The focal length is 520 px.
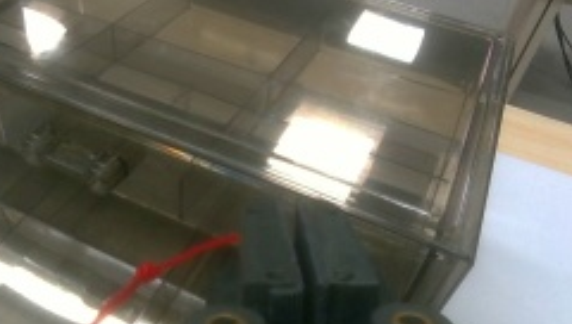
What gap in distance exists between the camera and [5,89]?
16.3cm

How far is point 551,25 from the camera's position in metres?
1.66

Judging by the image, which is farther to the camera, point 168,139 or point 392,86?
point 392,86

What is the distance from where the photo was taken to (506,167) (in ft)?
1.12

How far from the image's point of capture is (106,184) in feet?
0.51

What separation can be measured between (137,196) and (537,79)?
179.0cm

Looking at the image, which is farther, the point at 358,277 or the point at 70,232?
the point at 70,232

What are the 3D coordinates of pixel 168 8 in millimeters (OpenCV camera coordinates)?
(-56, -71, 244)

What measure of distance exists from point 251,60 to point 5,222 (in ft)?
0.42

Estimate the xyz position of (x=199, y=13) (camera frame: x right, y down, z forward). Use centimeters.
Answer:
(-4.1, -6.8, 24.2)

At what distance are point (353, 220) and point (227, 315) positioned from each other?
74mm

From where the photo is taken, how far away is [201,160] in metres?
0.15

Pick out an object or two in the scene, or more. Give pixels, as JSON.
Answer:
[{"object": "thin red cord", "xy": [146, 277]}]

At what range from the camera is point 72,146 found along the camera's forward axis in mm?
162

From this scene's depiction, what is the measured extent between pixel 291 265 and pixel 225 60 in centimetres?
15.8

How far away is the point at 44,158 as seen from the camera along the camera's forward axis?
0.523 feet

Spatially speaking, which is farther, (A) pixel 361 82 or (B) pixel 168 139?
(A) pixel 361 82

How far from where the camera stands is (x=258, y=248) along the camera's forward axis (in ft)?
0.28
